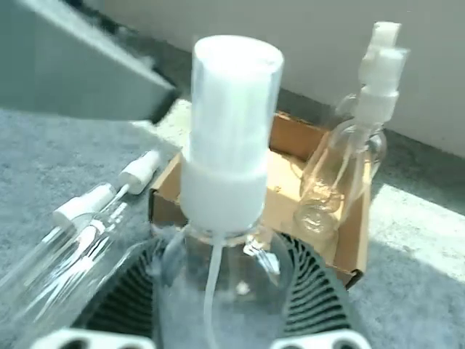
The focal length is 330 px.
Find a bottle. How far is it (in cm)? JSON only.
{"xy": [335, 185], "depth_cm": 25.2}
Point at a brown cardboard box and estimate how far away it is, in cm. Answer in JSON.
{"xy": [294, 137], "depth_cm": 33.6}
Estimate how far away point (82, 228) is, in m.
0.24
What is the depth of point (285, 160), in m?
0.34
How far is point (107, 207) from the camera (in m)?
0.25
